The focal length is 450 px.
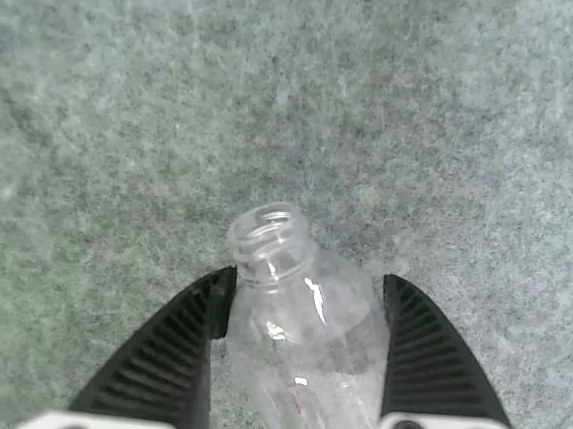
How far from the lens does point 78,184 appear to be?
5.14 inches

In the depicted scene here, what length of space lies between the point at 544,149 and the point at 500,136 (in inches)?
0.69

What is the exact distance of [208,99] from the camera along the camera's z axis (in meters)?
0.132

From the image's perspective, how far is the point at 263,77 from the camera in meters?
0.134

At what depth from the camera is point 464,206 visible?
0.153 metres

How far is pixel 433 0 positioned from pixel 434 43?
0.013 meters

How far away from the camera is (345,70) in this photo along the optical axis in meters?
0.138

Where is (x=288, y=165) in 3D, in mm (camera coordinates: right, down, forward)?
(1, -15, 140)

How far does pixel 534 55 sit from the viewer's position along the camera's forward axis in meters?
0.146

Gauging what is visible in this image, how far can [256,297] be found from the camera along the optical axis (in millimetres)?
135

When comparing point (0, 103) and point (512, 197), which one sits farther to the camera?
point (512, 197)

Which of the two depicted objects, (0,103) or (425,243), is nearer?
(0,103)

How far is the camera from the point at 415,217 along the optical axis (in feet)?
0.495

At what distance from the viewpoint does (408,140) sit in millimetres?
145

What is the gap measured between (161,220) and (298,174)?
0.044 metres

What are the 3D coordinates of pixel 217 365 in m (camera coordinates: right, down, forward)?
(-0.021, 0.047, 0.141)

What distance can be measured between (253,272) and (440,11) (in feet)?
0.327

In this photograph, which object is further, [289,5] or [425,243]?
[425,243]

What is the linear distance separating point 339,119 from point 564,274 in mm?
104

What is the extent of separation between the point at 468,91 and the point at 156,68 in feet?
0.321

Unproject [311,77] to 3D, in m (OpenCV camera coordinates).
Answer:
(0.008, -0.042, 0.136)
